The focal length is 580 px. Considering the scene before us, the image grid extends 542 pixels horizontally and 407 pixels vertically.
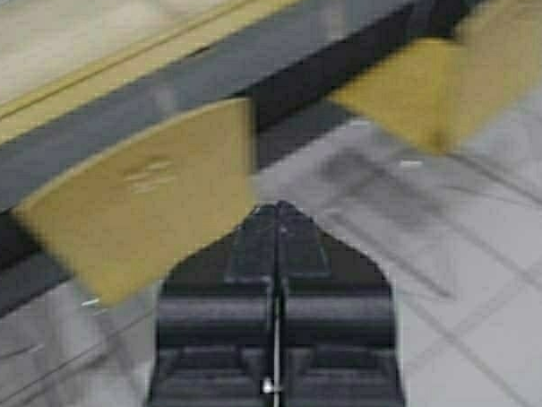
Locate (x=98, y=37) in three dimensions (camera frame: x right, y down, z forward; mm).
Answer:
(-376, -363, 1280)

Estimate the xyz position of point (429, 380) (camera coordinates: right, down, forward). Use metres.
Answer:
(0.355, 0.397, 1.301)

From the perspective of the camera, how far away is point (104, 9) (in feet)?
4.528

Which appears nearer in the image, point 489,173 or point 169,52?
point 169,52

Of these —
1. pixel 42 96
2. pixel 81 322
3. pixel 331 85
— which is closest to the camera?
pixel 42 96

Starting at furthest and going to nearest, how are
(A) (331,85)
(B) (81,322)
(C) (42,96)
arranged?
(A) (331,85), (B) (81,322), (C) (42,96)

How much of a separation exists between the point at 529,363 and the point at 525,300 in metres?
0.166

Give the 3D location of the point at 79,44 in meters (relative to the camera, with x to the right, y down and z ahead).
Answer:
(-0.415, -0.345, 1.275)

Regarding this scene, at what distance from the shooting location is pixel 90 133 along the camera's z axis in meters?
1.768

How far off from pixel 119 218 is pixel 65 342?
738 millimetres

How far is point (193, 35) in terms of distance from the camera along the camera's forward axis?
1308 mm

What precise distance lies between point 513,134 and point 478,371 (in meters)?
0.830

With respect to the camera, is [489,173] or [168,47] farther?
[489,173]

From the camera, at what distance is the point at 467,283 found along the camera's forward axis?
1.451m

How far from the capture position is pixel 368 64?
219.9 cm

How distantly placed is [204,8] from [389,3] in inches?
39.62

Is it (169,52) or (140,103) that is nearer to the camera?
(169,52)

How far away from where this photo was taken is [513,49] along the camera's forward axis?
1.192 m

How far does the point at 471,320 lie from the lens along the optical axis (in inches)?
54.12

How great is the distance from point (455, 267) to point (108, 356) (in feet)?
3.021

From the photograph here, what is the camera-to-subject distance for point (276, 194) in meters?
1.831

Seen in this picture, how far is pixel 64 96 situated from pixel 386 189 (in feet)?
3.103

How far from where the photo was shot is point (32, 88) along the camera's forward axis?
1.201m
